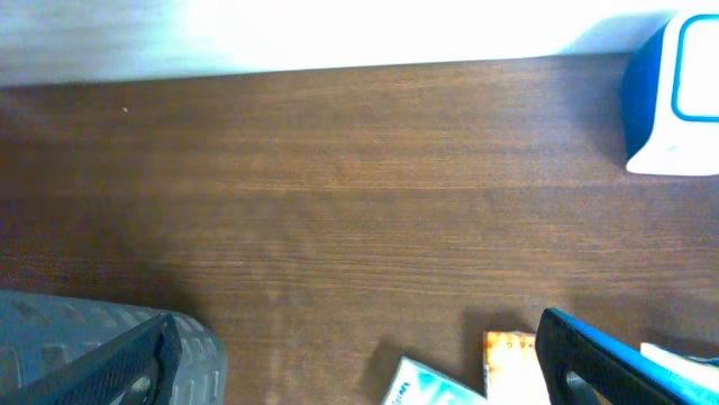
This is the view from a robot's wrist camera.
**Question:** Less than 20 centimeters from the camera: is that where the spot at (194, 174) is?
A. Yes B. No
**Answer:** B. No

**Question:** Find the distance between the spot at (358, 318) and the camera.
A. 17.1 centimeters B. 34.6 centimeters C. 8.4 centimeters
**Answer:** B. 34.6 centimeters

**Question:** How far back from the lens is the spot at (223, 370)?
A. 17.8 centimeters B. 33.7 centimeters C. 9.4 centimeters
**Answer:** B. 33.7 centimeters

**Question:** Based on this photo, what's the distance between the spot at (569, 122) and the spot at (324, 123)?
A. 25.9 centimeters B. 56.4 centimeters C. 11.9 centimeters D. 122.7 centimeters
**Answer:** A. 25.9 centimeters

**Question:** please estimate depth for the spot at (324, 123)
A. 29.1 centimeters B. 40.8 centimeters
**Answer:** B. 40.8 centimeters

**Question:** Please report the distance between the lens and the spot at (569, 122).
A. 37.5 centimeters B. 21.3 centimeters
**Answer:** A. 37.5 centimeters

